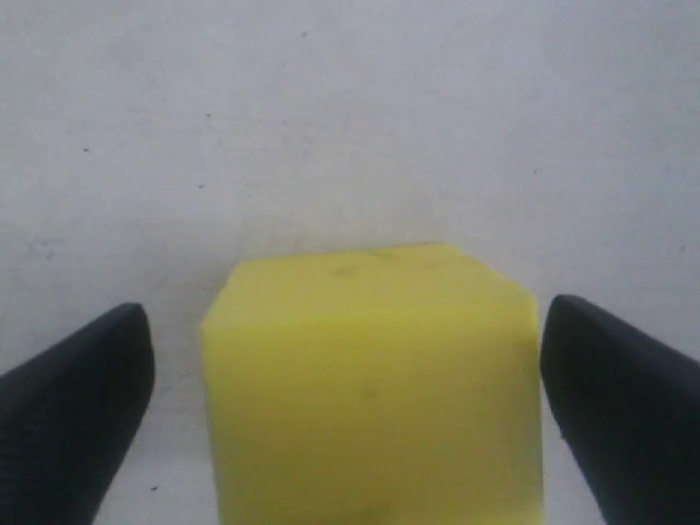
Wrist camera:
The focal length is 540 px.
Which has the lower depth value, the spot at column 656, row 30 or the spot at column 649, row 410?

the spot at column 649, row 410

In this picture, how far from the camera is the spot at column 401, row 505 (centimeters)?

9.3 centimetres

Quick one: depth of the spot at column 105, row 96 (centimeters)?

14.8 centimetres

